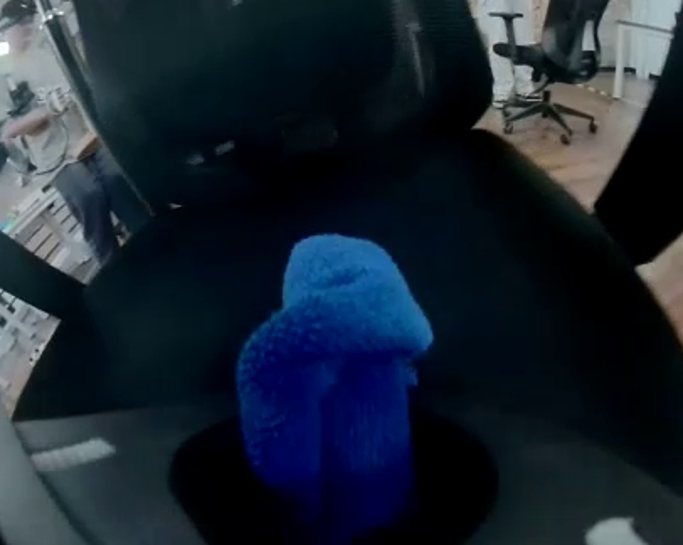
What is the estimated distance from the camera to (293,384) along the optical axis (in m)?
0.063

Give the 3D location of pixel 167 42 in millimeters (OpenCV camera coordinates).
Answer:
(-169, -217, 158)

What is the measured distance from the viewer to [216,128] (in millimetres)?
248

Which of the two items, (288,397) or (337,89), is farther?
(337,89)

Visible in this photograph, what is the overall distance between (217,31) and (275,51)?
57mm

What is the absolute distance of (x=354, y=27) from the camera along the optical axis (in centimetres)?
16.9

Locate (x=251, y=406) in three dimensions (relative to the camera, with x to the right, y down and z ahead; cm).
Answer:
(-2.4, 3.7, 6.4)

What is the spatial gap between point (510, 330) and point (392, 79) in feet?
0.803

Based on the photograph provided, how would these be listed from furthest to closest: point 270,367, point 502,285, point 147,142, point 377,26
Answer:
point 147,142
point 377,26
point 502,285
point 270,367

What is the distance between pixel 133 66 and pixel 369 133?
27.1cm

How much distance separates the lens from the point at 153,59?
168 mm

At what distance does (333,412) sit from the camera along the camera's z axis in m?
0.065

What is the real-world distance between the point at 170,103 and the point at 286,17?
0.155 meters

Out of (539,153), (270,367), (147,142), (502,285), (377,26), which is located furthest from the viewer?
(539,153)

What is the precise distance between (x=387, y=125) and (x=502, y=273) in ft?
0.687

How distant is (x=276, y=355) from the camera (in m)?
0.063

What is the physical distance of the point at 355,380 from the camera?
66 mm

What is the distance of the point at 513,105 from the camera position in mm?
1307

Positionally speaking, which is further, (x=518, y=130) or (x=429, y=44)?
(x=518, y=130)

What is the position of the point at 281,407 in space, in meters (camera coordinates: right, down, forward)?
(-0.015, 0.036, 0.062)

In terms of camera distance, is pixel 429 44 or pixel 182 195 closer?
pixel 429 44

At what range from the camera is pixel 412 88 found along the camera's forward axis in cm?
21.6

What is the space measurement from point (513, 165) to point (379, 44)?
0.164 m
